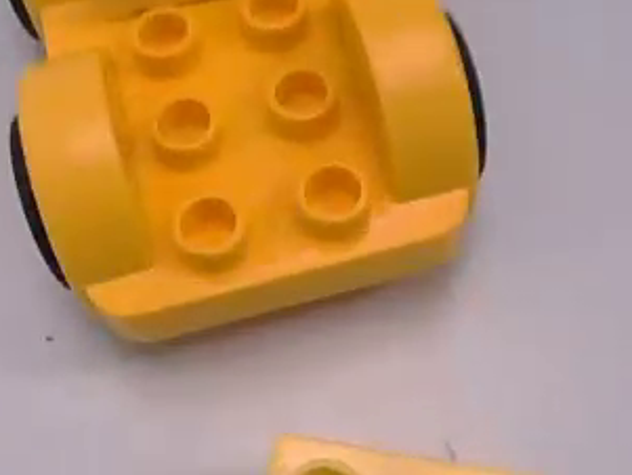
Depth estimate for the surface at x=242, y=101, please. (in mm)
About 113 mm.
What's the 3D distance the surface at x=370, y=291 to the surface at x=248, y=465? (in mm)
About 32 mm.
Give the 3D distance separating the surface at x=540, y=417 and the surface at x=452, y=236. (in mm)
About 29 mm.
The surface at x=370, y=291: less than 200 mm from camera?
Yep.
